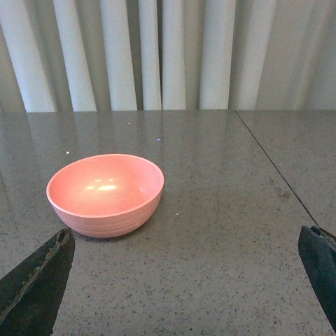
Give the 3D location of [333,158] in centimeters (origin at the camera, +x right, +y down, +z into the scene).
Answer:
(29.8, -1.7, 51.4)

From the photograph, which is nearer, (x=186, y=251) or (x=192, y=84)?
(x=186, y=251)

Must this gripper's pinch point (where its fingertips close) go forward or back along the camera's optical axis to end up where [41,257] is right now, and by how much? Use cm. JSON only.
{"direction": "back", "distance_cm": 2.2}

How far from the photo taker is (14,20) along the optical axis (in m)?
0.595

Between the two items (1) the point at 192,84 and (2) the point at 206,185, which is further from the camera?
(1) the point at 192,84

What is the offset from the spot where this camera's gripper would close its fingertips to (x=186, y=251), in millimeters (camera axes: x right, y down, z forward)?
(18, 69, 210)

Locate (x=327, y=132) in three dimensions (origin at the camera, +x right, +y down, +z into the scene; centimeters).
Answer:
(34.8, -7.7, 62.1)

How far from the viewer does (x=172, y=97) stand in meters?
0.722

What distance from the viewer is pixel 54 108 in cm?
71.8

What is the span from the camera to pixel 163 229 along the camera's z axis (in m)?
0.341

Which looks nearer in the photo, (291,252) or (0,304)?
(0,304)

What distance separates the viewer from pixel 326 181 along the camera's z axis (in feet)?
1.466

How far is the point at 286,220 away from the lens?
36.0 cm

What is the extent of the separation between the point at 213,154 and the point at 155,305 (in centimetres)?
32.1

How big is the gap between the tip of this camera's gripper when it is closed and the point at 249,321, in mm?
190

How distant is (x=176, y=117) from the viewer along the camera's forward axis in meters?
0.688

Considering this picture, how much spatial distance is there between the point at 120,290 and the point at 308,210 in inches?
10.54

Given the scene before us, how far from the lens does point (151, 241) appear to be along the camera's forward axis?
1.061 feet

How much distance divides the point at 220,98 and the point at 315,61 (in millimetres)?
251

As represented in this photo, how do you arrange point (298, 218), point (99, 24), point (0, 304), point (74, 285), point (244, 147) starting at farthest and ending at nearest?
1. point (99, 24)
2. point (244, 147)
3. point (298, 218)
4. point (74, 285)
5. point (0, 304)

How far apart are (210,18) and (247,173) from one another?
1.312 feet

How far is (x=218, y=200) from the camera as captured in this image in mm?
394

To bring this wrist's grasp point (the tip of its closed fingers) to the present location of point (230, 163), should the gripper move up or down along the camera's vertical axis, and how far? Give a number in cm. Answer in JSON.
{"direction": "up", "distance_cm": 3.2}

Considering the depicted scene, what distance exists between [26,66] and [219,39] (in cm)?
46.2

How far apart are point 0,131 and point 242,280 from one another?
1.928ft

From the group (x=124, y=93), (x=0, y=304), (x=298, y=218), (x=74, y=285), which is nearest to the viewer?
(x=0, y=304)

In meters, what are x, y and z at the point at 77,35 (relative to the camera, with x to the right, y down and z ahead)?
(-0.208, -0.304, 0.629)
